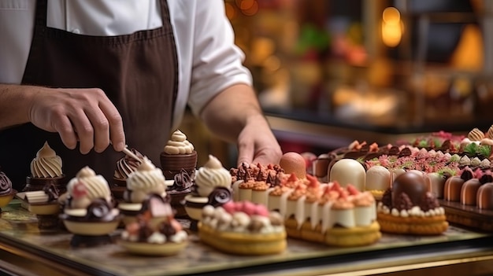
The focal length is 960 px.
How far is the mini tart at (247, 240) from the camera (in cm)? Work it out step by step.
Opposite edges: (199, 236), (286, 243)
True span ≈ 16.4 cm
Span in the image = sqrt((286 - 199)^2 + (243 - 236)^2) = 87 px
Distance = focal length * true span / span in the image = 960 * 16.4 / 87 = 181.0 cm
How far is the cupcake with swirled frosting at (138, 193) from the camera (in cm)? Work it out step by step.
Opposite edges: (162, 172), (121, 219)
True span ≈ 12.8 cm
Span in the image = sqrt((162 - 121)^2 + (219 - 172)^2) = 62 px
Distance = focal length * true span / span in the image = 960 * 12.8 / 62 = 198.2 cm
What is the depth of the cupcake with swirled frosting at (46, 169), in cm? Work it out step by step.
Opposite edges: (44, 143), (44, 188)
True span ≈ 11.0 cm
Span in the image = 188 - 143 = 45 px
Distance = focal length * true span / span in the image = 960 * 11.0 / 45 = 234.7 cm
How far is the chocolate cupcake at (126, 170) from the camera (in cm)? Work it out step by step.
Opposite edges: (137, 150), (113, 196)
True span ≈ 12.0 cm
Span in the image = sqrt((137 - 113)^2 + (196 - 150)^2) = 52 px
Distance = focal length * true span / span in the image = 960 * 12.0 / 52 = 221.5 cm
